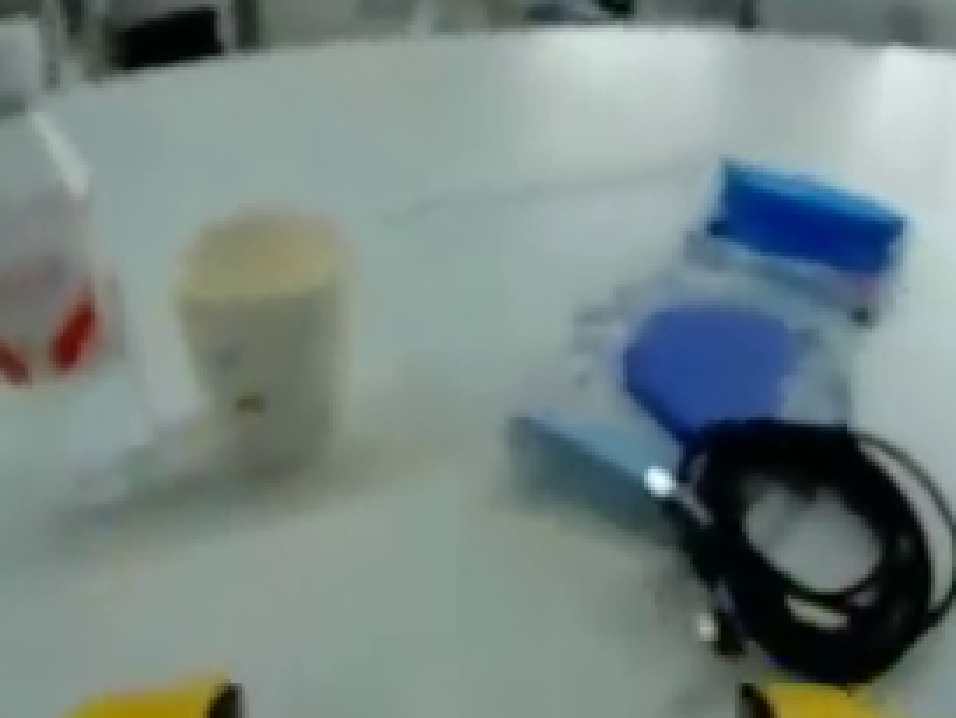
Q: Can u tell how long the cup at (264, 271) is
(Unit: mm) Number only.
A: 99
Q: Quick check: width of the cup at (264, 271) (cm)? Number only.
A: 5.4
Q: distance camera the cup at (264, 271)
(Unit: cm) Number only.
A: 24.8
